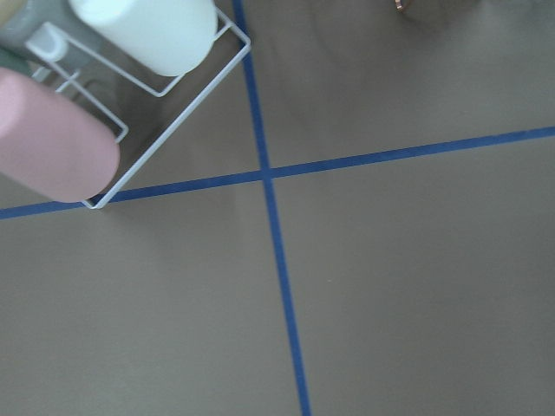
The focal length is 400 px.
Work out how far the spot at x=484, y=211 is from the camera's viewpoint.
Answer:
Approximately 37.7 cm.
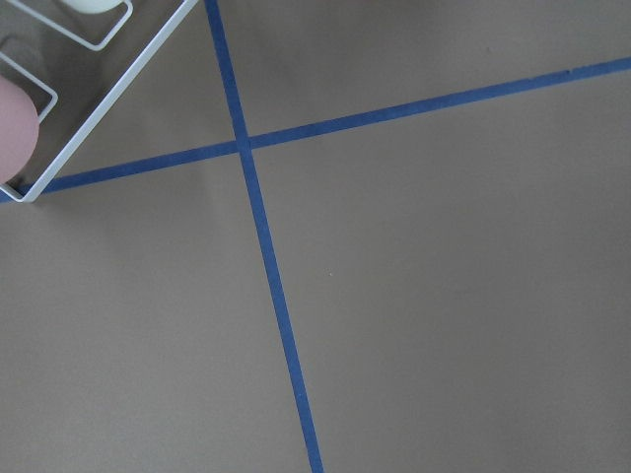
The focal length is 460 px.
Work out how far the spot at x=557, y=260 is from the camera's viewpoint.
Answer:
Approximately 37.3 cm.
